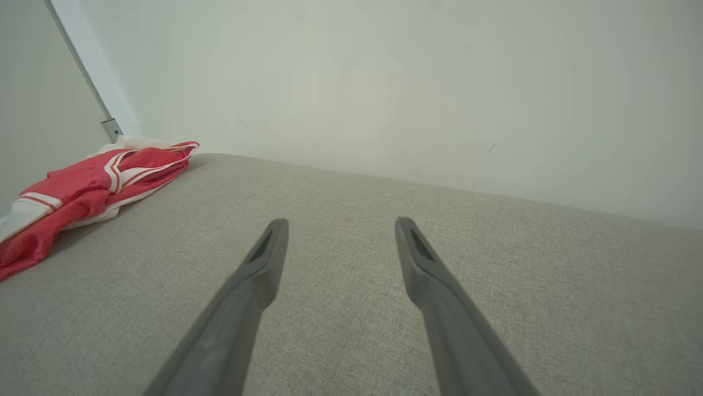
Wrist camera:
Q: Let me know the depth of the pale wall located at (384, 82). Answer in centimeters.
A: Close to 44.9 cm.
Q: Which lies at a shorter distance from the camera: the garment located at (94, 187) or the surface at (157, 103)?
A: The nearer one is the garment located at (94, 187).
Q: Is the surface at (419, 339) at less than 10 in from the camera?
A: Yes
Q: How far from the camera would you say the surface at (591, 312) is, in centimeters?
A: It's roughly 16.9 cm from the lens.
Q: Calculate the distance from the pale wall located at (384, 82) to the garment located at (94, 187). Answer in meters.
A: Close to 0.437 m.
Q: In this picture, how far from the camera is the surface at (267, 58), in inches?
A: Approximately 21.3 in.
